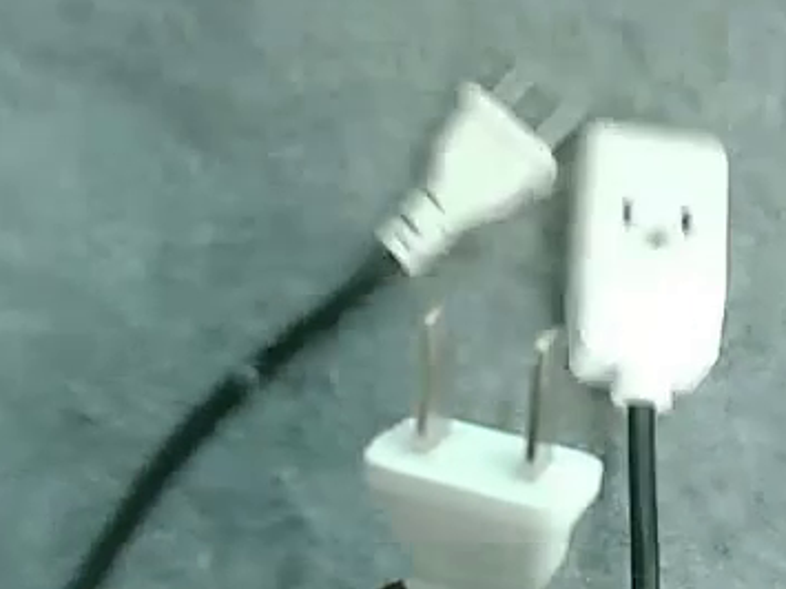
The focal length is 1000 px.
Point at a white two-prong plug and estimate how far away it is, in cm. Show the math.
Pixel: (483, 503)
Edges: (374, 495), (561, 564)
Size in pixels = √((561 - 374)² + (564 - 495)²) = 199 px
Real size ≈ 2.1 cm
Distance = focal length · real size / size in pixels = 1000 · 2.1 / 199 = 10.6 cm
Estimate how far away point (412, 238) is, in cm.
20.1
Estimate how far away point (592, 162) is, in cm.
19.8
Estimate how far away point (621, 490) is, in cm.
20.2
